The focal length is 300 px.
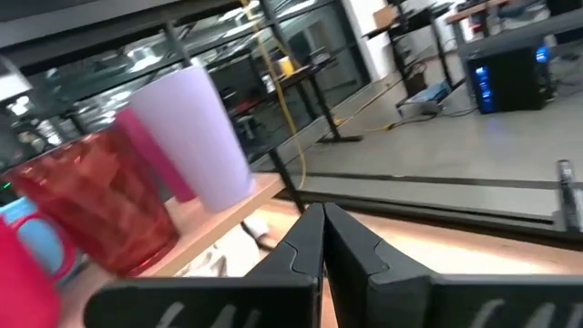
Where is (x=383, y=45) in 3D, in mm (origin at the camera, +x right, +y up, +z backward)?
(1583, 2210, -5438)

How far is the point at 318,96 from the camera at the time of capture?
356.2 cm

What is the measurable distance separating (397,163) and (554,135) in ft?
3.468

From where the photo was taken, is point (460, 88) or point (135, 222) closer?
point (135, 222)

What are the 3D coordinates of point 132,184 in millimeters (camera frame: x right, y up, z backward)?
(-134, -16, -238)

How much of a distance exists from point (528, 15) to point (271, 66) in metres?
2.687

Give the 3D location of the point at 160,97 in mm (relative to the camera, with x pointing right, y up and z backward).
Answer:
(-116, 57, -249)

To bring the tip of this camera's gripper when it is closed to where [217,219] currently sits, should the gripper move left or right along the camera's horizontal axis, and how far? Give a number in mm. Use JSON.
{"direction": "left", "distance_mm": 85}

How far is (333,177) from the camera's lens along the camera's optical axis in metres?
2.890

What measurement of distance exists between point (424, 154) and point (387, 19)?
1506 millimetres

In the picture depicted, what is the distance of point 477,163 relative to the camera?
2.034 m

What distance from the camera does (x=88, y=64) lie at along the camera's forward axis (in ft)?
11.647

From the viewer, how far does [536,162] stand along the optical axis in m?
1.773

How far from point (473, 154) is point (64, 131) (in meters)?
4.283

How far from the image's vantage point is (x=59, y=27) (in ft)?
10.347

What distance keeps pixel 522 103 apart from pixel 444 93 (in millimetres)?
965

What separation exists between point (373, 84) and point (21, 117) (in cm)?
524.7

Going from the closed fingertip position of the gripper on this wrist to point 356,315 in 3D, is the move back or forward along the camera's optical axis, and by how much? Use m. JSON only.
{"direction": "back", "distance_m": 0.043}

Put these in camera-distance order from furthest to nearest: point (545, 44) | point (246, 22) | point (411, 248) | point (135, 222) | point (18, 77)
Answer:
point (246, 22)
point (18, 77)
point (545, 44)
point (411, 248)
point (135, 222)

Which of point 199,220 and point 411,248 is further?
point 411,248

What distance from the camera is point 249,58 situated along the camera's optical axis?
8.608ft

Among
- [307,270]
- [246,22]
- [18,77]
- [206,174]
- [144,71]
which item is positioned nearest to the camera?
[307,270]

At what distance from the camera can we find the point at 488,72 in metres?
2.483

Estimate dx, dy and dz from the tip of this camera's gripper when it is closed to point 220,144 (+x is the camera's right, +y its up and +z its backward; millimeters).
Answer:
(-83, 38, -171)

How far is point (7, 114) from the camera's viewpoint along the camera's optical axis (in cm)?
308.0

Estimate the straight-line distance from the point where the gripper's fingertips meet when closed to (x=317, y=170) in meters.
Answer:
3.116

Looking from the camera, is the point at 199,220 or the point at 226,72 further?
the point at 226,72
